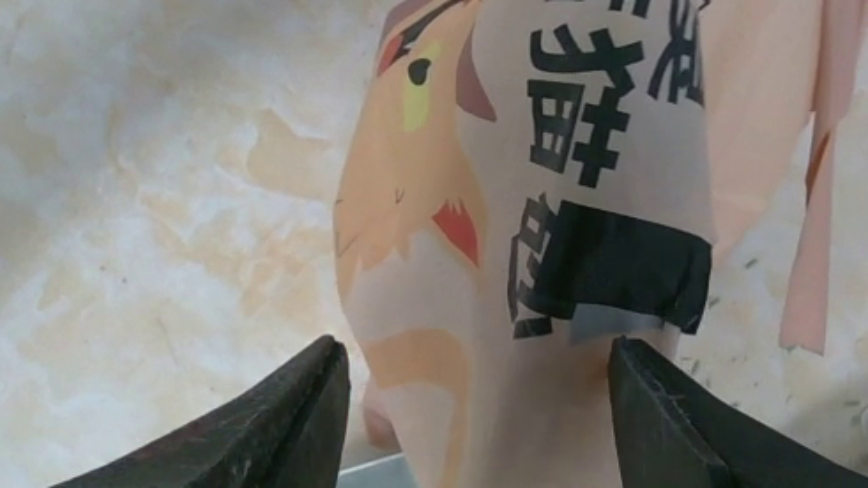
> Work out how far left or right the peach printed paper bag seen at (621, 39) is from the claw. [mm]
right: 24
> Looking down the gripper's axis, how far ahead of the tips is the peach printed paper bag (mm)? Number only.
32
